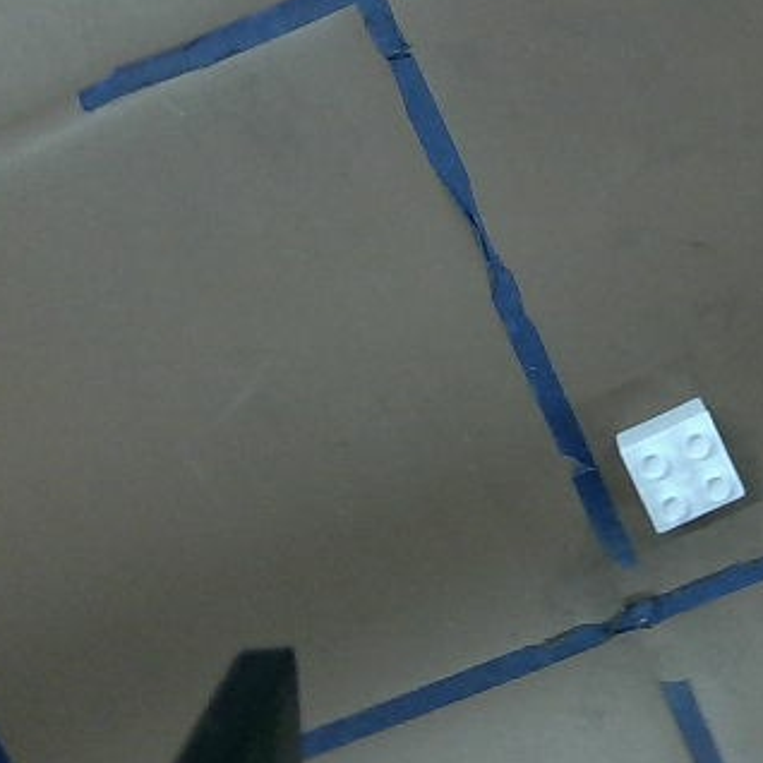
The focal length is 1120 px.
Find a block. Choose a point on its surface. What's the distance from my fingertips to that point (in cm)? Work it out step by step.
Where the fingertips would meet: pixel (631, 670), depth ~ 16.0 cm
Block: pixel (675, 454), depth ~ 36.3 cm
Ahead = object depth - fingertip depth = 36.3 - 16.0 = 20.3 cm
Right of the fingertips ~ 2.9 cm
Down from the fingertips ~ 0.3 cm
Straight-line distance = sqrt(ahead**2 + right**2 + down**2) = sqrt(20.3**2 + 2.9**2 + 0.3**2) = 20.5 cm
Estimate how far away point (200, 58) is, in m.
0.364
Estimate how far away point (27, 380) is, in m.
0.381
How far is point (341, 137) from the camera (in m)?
0.368
